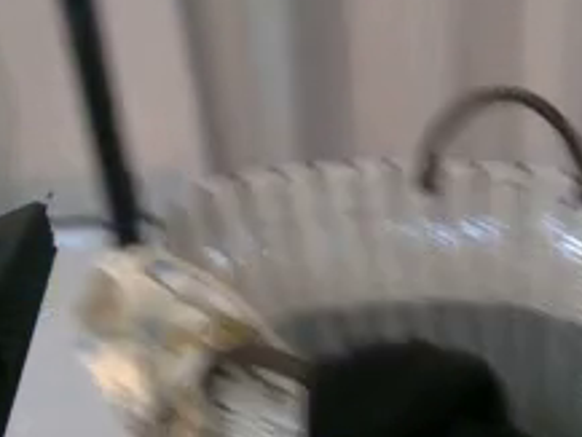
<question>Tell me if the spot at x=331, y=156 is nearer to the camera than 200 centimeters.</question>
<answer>yep</answer>
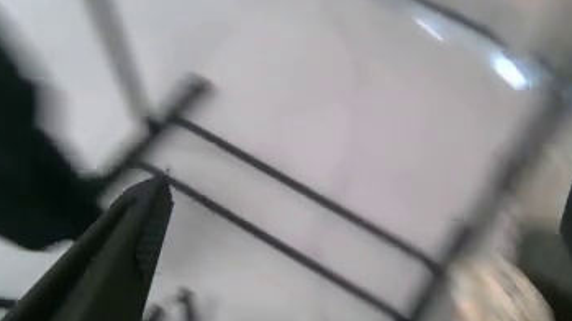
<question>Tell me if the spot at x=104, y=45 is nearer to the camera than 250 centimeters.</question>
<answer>yep</answer>
